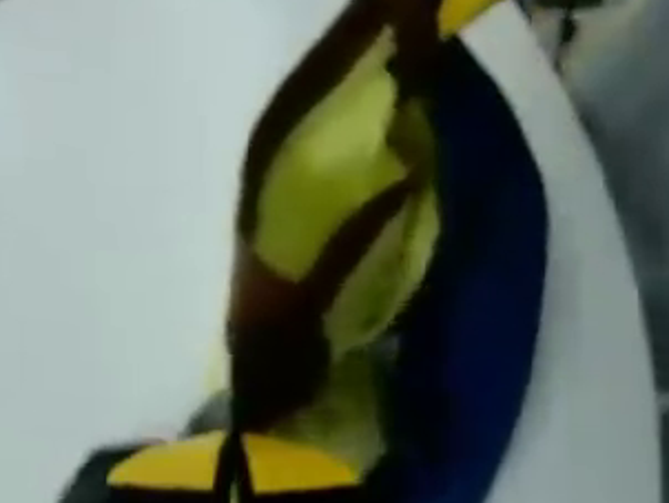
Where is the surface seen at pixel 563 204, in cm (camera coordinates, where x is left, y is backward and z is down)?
(-16.8, -31.2, -3.1)

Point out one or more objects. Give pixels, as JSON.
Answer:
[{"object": "garment", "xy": [357, 229]}]

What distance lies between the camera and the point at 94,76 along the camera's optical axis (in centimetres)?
45.1

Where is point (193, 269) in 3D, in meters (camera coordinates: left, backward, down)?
(0.104, -0.338, 0.013)

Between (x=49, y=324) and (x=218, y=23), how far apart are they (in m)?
0.344

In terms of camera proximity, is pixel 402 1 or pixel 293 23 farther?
pixel 293 23

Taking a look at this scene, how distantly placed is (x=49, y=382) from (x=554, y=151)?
17.15 inches

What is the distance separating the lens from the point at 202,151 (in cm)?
37.9

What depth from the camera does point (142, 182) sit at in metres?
0.378

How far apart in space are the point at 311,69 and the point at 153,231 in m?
0.260

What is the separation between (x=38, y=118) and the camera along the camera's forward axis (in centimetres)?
44.5

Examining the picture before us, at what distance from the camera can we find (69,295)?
1.136 ft

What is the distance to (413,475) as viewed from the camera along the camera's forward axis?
0.245m

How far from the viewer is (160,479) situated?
0.080 meters

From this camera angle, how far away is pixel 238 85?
40.3cm

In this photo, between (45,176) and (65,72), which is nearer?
(45,176)

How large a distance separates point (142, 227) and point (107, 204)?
0.162 ft

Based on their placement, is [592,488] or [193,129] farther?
[193,129]
